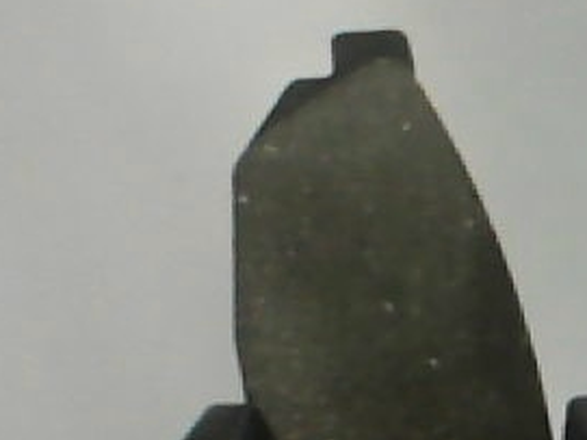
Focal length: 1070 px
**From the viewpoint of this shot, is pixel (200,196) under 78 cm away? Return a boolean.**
False

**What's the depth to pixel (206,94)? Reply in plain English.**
About 158 cm from the camera.

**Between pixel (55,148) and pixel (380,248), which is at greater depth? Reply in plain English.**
Pixel (55,148), it's more distant.

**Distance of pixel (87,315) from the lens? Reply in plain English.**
131 cm.

